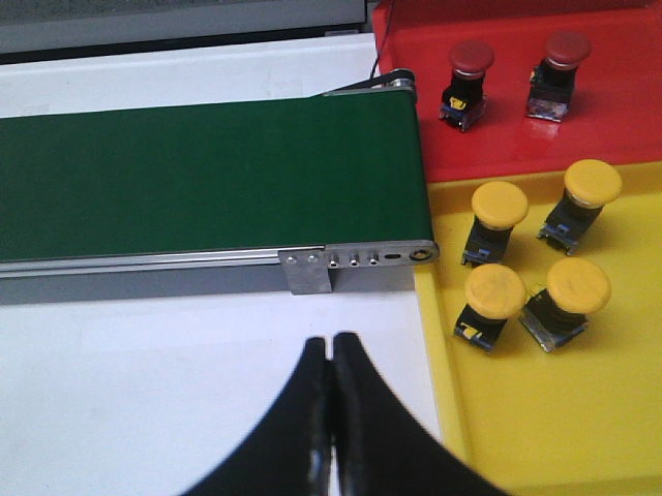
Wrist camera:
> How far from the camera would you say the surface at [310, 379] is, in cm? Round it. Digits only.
9
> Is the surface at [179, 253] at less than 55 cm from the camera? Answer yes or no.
yes
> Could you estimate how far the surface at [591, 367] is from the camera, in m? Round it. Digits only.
0.37
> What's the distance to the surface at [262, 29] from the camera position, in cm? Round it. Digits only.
59
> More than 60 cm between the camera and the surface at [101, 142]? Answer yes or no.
no
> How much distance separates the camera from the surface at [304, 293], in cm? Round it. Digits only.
42
